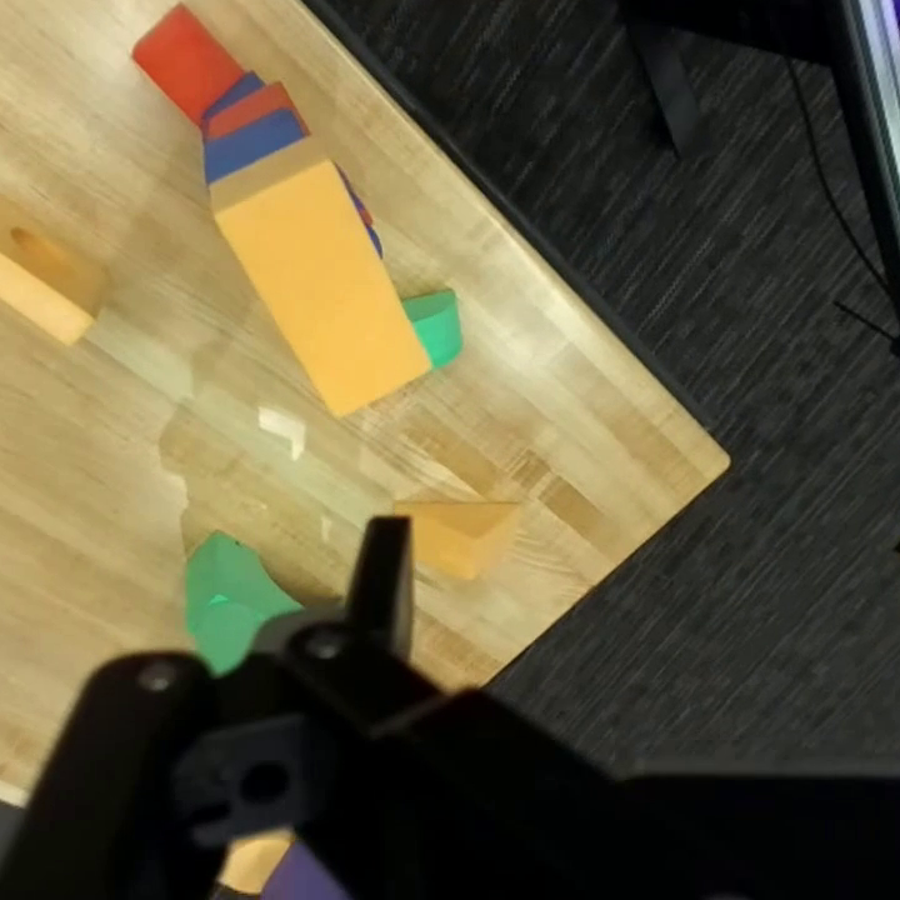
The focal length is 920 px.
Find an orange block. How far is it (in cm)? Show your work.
Pixel: (280, 204)
Opposite edges: (259, 160), (376, 399)
Size in pixels = √((376 − 259)² + (399 − 160)²) = 266 px
Real size ≈ 8.3 cm
Depth = focal length × real size ÷ size in pixels = 920 × 8.3 ÷ 266 = 28.7 cm
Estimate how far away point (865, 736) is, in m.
2.65
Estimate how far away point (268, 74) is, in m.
0.53
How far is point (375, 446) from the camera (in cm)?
66.6
